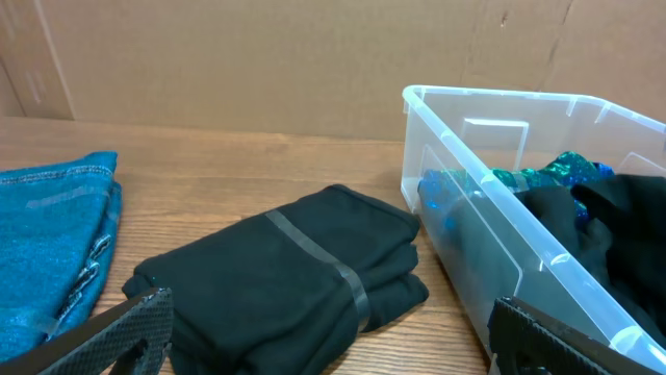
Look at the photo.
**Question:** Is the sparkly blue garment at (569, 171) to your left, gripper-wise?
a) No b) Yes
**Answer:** a)

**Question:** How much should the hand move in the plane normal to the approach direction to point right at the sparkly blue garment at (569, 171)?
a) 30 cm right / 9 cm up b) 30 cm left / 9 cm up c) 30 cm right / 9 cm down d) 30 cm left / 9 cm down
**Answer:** c)

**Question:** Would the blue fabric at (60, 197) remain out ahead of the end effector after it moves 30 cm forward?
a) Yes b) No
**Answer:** b)

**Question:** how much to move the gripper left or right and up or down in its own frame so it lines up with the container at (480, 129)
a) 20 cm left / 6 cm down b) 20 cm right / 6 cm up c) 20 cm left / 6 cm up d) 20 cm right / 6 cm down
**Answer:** d)

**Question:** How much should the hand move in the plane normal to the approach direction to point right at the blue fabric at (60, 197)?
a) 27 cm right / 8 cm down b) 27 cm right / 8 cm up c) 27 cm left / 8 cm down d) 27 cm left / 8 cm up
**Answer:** c)

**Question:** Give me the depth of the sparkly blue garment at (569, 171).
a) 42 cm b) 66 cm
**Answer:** a)

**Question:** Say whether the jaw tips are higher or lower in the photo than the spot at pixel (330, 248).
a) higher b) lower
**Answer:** b)

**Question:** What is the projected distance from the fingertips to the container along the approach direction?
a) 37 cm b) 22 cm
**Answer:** a)

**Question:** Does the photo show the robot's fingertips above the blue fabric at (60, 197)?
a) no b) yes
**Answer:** a)

